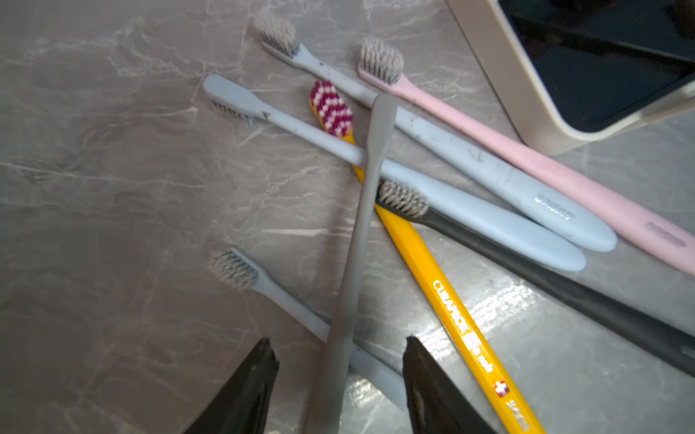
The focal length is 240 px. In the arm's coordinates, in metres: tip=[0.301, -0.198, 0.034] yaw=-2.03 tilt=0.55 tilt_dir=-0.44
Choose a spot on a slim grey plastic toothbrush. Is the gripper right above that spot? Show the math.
Slim grey plastic toothbrush: pixel (370, 181)
Spot straight below the gripper: (341, 329)
Error right in the picture ~ 0.013 m
Error up in the picture ~ 0.062 m
Picture right, in the arm's axes = (cos(yaw), sin(yaw)) = (cos(-2.03), sin(-2.03)) = (-0.443, -0.896)
Picture up, in the arm's axes = (-sin(yaw), cos(yaw)) = (0.896, -0.443)
Move = error right * picture right + error up * picture up = 0.013 * (-0.443, -0.896) + 0.062 * (0.896, -0.443) = (0.050, -0.039) m
New position = tip + move = (0.301, -0.198) + (0.050, -0.039) = (0.351, -0.237) m
Distance to move = sqrt(0.050**2 + (-0.039)**2) = 0.063 m
Lined up (within 0.02 m)? 0.063 >= 0.02, so no
